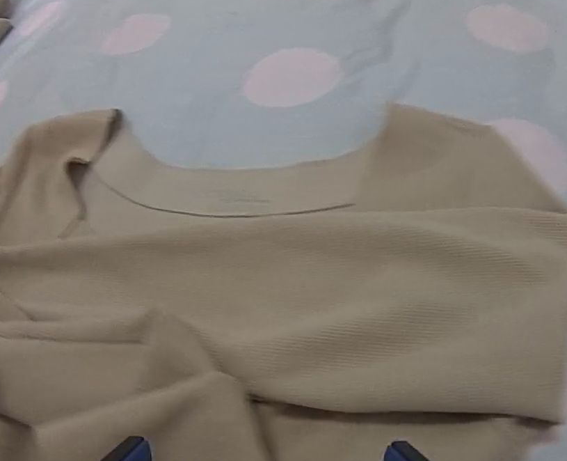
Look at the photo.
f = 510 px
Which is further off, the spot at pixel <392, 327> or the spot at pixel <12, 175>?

the spot at pixel <12, 175>

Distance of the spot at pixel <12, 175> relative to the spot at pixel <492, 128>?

32.6cm

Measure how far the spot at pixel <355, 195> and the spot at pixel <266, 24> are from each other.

20.2cm

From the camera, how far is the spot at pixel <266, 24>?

42.4cm

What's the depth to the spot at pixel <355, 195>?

30.8cm

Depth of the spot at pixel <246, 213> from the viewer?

31.4cm

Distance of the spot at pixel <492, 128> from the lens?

30.0cm

